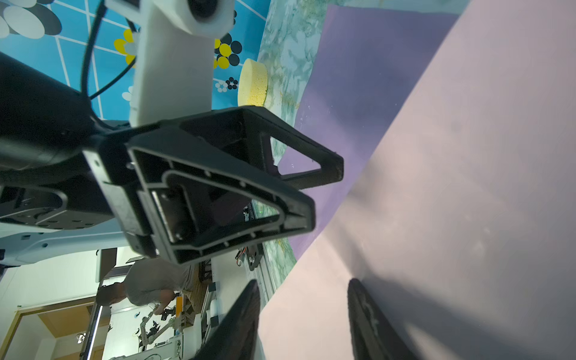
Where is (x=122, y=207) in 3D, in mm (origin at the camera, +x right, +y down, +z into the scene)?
(-89, 15, 101)

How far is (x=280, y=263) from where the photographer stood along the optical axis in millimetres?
314

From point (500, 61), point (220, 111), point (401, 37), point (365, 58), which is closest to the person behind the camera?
point (500, 61)

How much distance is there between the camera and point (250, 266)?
40.9 centimetres

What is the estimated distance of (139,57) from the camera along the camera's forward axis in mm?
100

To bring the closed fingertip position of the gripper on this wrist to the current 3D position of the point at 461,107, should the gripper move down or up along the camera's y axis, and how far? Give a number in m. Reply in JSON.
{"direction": "up", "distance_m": 0.069}

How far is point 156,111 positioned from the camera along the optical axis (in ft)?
0.370

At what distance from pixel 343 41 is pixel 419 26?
3.31 inches

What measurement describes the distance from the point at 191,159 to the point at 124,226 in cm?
5.9

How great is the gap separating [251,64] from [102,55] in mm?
315

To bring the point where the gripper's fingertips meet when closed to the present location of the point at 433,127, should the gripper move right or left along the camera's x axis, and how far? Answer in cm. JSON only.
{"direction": "right", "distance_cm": 4.0}

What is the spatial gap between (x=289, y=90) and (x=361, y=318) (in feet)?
0.979

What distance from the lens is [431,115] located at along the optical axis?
0.203 ft

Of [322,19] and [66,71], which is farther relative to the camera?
[66,71]

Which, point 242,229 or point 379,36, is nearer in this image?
point 242,229

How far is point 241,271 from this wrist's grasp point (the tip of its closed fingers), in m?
0.471

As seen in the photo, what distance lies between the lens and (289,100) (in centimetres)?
31.4

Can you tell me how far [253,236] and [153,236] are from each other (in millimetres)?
56

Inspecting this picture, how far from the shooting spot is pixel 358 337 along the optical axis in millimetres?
80

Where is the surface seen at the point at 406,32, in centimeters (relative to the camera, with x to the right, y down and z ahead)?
(8.1, -10.2, 15.3)

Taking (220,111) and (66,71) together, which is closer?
(220,111)

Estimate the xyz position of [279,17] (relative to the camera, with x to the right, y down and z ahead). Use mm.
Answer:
(-37, -279, 379)

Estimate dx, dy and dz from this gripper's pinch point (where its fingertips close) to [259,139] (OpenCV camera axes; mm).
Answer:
(-29, -75, 48)

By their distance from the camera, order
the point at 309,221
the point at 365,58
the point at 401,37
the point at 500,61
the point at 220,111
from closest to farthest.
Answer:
the point at 500,61
the point at 309,221
the point at 220,111
the point at 401,37
the point at 365,58

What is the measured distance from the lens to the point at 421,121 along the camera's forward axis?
0.064 metres

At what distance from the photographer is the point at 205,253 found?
0.105 meters

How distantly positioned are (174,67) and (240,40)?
48.4cm
